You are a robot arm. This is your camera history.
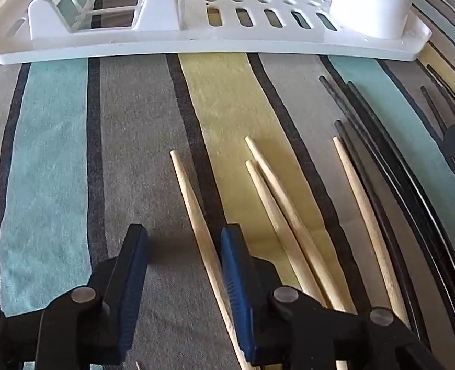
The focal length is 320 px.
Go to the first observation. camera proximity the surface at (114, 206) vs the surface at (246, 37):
The surface at (114, 206)
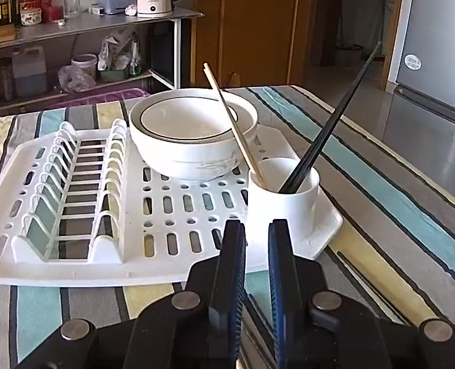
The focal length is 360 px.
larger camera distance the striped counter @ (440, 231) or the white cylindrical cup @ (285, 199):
The striped counter
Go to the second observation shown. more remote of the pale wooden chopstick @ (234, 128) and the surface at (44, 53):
The surface at (44, 53)
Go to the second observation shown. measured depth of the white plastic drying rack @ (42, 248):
12 in
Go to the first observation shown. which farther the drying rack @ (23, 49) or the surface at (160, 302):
The drying rack @ (23, 49)
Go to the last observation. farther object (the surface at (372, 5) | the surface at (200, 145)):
The surface at (372, 5)
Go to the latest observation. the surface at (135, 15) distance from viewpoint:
53 in
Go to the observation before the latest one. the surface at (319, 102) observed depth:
7 in
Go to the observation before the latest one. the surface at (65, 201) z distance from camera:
5 in
